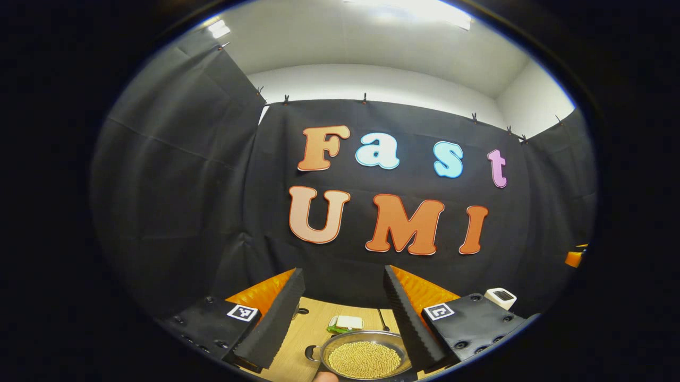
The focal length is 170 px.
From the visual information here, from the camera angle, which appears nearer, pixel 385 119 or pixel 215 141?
pixel 215 141

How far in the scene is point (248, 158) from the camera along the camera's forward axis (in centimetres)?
88.7

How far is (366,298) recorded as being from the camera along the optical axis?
0.694 meters

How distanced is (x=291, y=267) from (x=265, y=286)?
2.707 ft

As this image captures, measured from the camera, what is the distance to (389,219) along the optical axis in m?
0.755

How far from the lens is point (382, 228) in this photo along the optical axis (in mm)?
750

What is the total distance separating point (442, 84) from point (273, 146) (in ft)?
6.063

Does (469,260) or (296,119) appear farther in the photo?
(296,119)

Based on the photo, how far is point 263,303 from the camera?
0.078 metres

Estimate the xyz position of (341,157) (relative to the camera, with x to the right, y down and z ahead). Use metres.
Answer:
(0.007, -0.214, 0.892)

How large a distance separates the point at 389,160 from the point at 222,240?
958 mm

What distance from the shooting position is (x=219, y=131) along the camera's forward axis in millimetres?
620

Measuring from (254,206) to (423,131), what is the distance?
109.0 cm

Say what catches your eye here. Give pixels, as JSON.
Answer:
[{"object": "table", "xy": [297, 339]}, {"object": "white block", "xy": [348, 322]}]

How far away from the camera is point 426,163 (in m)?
0.800

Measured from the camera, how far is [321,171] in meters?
0.893

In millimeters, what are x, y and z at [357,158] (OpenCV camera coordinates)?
(91, -204, 874)

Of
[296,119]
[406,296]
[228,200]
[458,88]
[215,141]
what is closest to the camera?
[406,296]
